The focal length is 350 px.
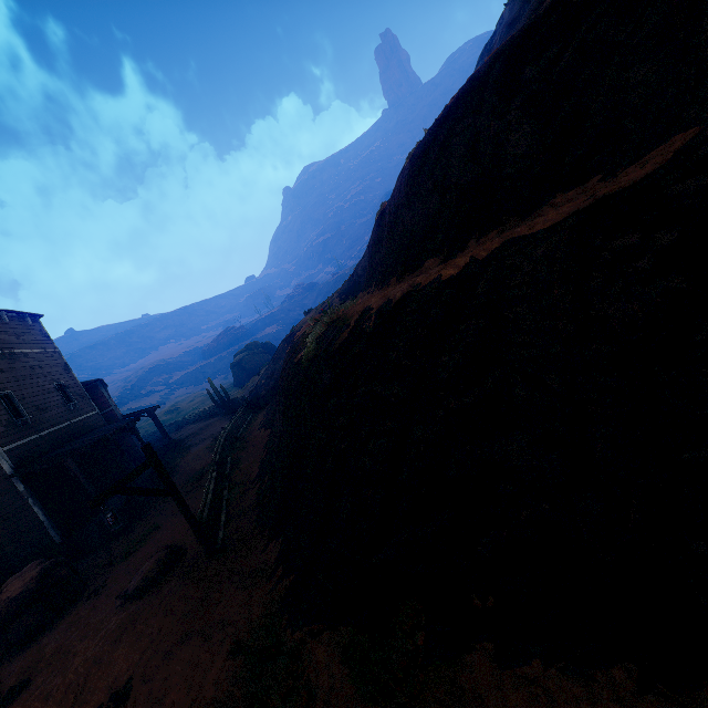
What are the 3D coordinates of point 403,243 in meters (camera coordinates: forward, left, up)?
(8.29, -1.15, 2.58)

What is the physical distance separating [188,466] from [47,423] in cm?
654

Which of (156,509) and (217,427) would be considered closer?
(156,509)

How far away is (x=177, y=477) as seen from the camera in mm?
18156

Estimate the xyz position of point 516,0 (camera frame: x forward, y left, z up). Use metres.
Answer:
(24.28, -11.12, 24.24)

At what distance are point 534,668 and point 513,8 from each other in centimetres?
3432

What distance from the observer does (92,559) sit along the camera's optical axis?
12727 mm

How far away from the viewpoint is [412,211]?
8.14 m

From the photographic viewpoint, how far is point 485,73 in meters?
6.76

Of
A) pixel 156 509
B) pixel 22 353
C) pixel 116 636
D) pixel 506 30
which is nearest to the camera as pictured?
pixel 116 636

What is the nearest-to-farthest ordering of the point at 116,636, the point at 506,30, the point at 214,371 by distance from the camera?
1. the point at 116,636
2. the point at 506,30
3. the point at 214,371

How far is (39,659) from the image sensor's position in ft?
26.7

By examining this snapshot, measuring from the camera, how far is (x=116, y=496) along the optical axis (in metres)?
16.2

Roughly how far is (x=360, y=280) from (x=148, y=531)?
18.8 metres

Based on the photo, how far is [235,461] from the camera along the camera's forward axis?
1499 centimetres

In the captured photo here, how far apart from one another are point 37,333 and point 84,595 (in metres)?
14.9

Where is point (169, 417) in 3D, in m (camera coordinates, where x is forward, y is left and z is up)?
(57.22, 29.77, -10.28)

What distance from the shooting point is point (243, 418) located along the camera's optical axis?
70.0ft

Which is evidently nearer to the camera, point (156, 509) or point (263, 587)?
point (263, 587)

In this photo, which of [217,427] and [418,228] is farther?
[217,427]

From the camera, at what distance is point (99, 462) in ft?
59.0

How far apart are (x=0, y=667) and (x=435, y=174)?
15.4 m

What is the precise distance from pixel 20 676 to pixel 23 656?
944mm
